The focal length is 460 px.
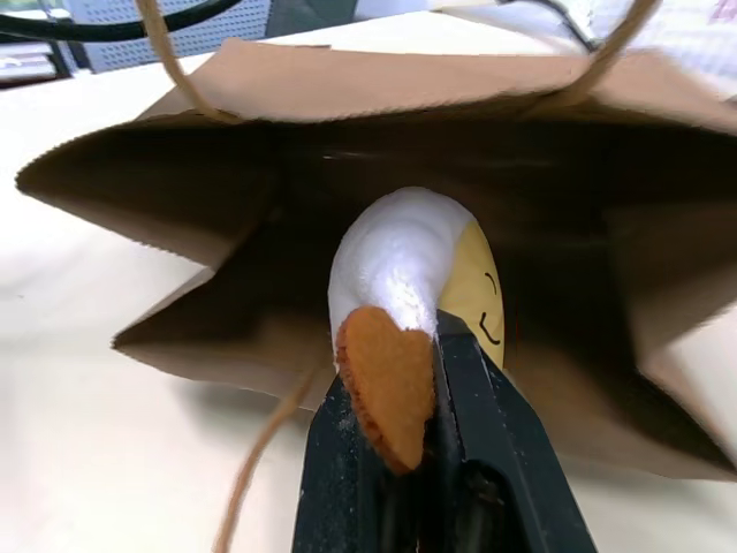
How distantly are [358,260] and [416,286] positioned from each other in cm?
1.7

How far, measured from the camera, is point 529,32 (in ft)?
1.892

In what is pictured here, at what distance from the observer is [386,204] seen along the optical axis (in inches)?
4.39

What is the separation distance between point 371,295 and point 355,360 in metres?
0.022

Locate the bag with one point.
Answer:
(403, 92)

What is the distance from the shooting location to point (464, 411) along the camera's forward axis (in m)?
0.061

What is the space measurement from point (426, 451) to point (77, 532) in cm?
13.0

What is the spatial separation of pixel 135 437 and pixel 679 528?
0.169m

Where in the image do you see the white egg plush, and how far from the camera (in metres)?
[403,255], 0.090 metres

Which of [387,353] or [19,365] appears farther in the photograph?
[19,365]

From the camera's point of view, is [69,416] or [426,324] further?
[69,416]

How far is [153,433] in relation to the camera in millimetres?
157

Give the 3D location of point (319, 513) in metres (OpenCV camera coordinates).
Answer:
(-0.005, 0.029, 0.055)

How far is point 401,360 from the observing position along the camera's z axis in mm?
67

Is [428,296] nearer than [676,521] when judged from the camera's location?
Yes

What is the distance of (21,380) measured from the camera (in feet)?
0.578

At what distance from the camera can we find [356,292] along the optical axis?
0.090m

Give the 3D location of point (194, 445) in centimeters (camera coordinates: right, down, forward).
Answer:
(-5.7, 5.7, 15.3)

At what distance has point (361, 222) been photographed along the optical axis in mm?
109
